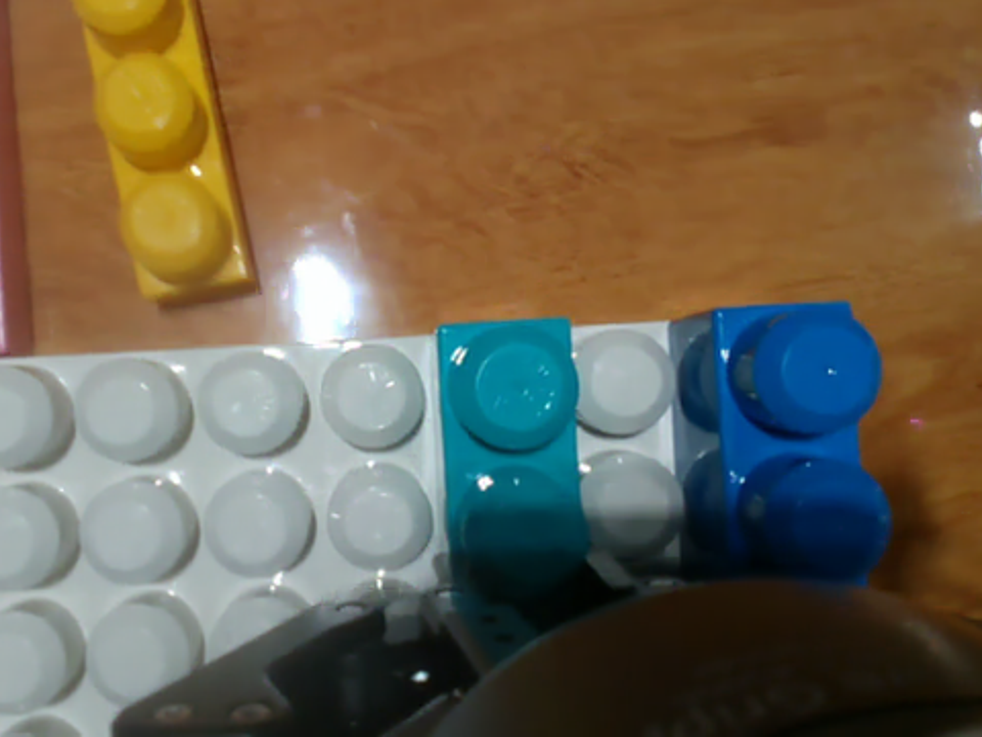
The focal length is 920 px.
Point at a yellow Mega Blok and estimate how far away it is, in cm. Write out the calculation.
Position in the image: (156, 99)
Opposite edges: (111, 156), (221, 133)
Apparent size = √((221 - 111)² + (156 - 133)²) = 112 px
Real size ≈ 3.1 cm
Distance from the camera = focal length · real size / apparent size = 920 · 3.1 / 112 = 25.5 cm
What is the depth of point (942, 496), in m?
0.272
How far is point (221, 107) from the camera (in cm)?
28.1
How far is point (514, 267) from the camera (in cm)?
27.8
